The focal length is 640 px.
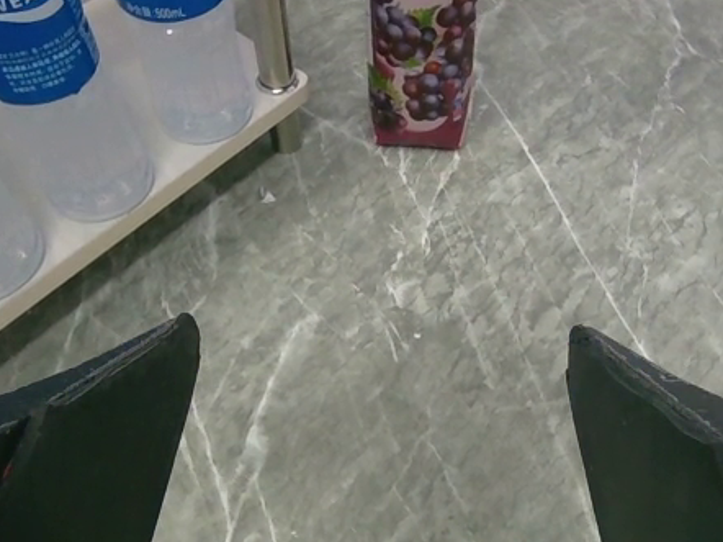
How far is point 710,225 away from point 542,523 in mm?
271

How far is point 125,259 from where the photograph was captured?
464 mm

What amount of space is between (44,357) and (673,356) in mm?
410

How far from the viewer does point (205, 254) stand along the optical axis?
0.465m

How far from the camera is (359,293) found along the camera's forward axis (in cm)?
44.5

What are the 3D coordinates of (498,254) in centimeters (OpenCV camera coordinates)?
(10.0, -1.2, 46.2)

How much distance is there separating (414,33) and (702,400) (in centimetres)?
36.7

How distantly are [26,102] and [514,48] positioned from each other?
43.0 centimetres

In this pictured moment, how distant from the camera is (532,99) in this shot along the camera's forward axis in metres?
0.553

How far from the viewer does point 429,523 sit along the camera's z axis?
362 mm

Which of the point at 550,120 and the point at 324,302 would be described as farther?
the point at 550,120

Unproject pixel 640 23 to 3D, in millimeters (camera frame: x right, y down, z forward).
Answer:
(278, -246, 613)

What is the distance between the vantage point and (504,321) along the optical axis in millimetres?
432

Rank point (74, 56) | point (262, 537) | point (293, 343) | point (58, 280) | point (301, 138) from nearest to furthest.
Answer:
point (74, 56)
point (262, 537)
point (58, 280)
point (293, 343)
point (301, 138)

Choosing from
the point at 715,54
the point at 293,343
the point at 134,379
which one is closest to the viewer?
the point at 134,379

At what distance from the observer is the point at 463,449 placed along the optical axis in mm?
384

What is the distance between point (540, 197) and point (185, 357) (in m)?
0.396

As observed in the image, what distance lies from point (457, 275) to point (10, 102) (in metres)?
0.286

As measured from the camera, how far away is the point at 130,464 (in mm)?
118

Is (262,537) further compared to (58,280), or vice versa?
(58,280)

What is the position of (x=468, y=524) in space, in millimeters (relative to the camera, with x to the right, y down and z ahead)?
(61, 144, 360)

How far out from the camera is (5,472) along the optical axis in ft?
0.275

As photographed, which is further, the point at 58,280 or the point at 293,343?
the point at 293,343
